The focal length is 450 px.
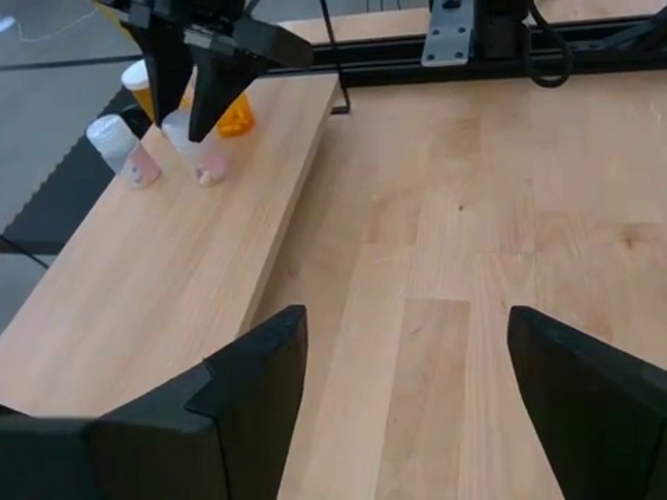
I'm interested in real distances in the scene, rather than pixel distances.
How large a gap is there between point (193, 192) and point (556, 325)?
1.202 ft

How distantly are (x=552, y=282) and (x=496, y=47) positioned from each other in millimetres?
278

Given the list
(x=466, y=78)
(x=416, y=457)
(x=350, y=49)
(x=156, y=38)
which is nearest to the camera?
(x=416, y=457)

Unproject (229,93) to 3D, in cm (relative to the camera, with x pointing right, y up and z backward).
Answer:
(-8.0, 12.2, -35.7)

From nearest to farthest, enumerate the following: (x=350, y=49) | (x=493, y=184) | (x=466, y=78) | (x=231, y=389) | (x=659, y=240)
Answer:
(x=231, y=389) → (x=659, y=240) → (x=493, y=184) → (x=466, y=78) → (x=350, y=49)

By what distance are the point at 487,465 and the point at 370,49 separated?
46.7 cm

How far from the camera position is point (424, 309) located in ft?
1.081

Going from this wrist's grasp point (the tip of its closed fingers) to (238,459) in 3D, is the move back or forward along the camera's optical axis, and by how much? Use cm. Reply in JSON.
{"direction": "back", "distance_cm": 3.9}

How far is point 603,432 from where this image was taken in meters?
0.067

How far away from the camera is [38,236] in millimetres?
1909

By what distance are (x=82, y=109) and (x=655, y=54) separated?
9.202 feet

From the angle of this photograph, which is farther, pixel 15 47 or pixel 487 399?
pixel 15 47

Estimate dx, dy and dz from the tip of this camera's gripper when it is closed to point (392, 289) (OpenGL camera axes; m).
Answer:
(0.028, -0.010, -0.239)

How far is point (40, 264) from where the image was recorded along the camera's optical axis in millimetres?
1820

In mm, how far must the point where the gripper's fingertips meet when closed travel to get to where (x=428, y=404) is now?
200

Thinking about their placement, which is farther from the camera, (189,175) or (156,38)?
(189,175)

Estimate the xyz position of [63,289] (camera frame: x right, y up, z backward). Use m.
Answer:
(-0.214, -0.032, -0.370)

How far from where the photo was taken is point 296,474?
28.1 cm

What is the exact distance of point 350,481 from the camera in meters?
0.270

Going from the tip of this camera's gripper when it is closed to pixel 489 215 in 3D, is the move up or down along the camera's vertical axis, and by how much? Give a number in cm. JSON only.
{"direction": "up", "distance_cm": 4.9}

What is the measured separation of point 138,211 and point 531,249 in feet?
1.097

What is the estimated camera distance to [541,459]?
25.0 centimetres

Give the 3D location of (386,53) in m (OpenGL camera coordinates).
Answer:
(0.064, 0.234, -0.533)

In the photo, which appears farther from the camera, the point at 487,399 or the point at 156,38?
the point at 156,38

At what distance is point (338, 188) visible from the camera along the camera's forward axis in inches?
17.02

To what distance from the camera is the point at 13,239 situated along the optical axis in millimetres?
1949

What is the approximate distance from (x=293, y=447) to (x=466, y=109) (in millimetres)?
361
